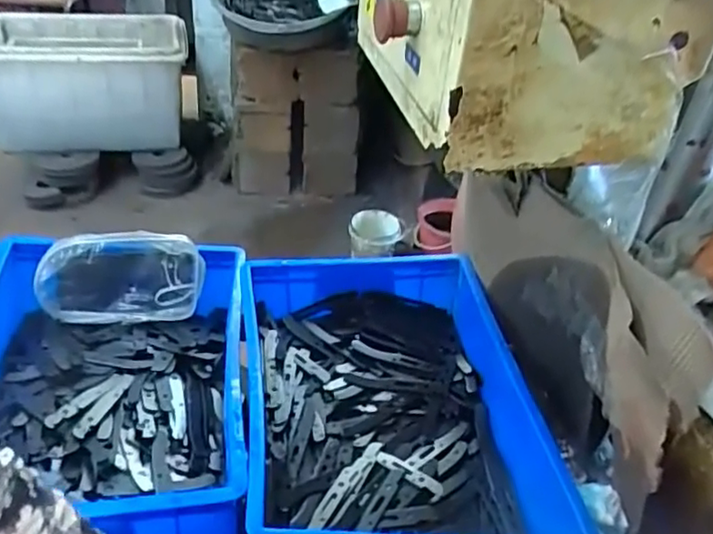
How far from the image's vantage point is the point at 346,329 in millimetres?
809

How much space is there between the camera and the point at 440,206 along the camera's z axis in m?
2.08

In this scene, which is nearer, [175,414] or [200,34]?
[175,414]

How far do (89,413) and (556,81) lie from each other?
0.55 m

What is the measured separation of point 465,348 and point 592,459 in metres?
0.22

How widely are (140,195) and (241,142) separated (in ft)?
1.34

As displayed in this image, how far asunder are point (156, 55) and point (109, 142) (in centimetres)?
34.8

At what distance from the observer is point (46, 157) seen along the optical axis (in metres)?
2.08

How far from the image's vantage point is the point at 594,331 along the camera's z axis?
585 millimetres

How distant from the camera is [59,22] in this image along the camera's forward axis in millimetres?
1968

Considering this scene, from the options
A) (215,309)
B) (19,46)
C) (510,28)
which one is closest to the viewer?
(510,28)

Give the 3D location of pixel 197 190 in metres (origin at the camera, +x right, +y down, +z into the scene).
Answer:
(-0.587, -0.283, 2.305)

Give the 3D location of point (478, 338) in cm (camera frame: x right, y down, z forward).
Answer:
(15.1, 8.9, 78.4)

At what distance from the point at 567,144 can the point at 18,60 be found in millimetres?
1899

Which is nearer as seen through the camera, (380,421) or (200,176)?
(380,421)

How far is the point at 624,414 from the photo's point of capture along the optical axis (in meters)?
0.52

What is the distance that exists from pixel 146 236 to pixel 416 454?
419 millimetres

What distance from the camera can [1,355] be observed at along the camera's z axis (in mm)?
734

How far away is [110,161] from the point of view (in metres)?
2.11

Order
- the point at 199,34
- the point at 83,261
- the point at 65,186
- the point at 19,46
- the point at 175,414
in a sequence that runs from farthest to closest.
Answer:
the point at 199,34 → the point at 65,186 → the point at 19,46 → the point at 83,261 → the point at 175,414

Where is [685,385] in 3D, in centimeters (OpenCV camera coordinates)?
(24.1, 8.7, 47.0)

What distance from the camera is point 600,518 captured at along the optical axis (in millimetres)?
563

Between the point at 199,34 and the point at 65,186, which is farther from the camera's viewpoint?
the point at 199,34
